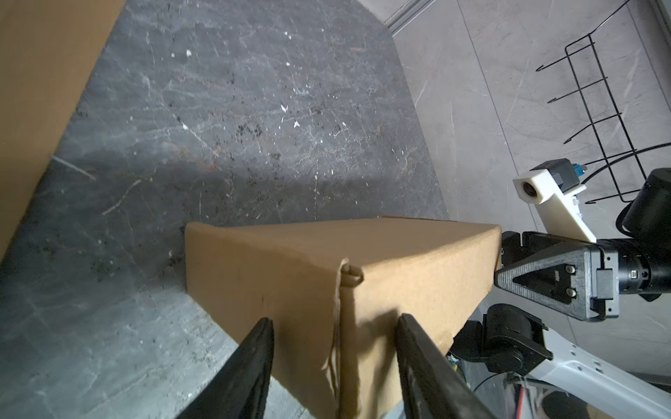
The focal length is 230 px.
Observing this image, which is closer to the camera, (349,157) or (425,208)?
(349,157)

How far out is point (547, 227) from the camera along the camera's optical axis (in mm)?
276

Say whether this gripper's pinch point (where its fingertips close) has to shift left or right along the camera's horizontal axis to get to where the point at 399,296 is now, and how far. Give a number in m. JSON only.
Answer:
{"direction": "right", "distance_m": 0.026}

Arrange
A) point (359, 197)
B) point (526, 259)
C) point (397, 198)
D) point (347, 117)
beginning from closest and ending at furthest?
point (526, 259) → point (359, 197) → point (347, 117) → point (397, 198)

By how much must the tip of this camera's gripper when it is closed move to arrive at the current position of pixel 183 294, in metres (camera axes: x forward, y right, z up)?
(0.087, -0.117, -0.019)

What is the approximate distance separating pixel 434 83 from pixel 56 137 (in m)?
0.797

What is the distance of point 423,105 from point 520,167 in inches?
12.40

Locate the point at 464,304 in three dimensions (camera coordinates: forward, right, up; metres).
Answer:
(0.159, 0.088, -0.068)

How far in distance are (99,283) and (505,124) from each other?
0.798 m

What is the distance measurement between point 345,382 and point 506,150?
0.736m

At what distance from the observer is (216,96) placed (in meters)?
0.244

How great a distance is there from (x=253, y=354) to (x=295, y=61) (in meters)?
0.366

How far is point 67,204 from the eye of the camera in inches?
5.91

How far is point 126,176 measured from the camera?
0.575 feet

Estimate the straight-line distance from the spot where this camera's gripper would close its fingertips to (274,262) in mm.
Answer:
36

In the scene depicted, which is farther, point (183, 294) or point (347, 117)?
point (347, 117)

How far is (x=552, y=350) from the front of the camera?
0.349 meters

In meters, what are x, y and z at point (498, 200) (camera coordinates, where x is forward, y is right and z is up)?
(0.650, 0.452, -0.005)

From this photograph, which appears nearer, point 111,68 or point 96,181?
point 96,181

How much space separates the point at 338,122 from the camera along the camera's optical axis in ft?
1.294

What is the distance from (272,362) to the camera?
0.334ft

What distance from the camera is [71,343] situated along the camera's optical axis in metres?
0.138

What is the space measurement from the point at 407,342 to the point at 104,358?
0.186 metres

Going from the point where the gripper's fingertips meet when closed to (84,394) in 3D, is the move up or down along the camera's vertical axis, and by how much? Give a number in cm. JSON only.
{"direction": "down", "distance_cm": 5.6}

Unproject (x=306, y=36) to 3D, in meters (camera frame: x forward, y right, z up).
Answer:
(0.391, -0.047, 0.252)

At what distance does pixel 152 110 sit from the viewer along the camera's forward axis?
0.199m

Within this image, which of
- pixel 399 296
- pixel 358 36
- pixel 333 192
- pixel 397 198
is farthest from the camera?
pixel 358 36
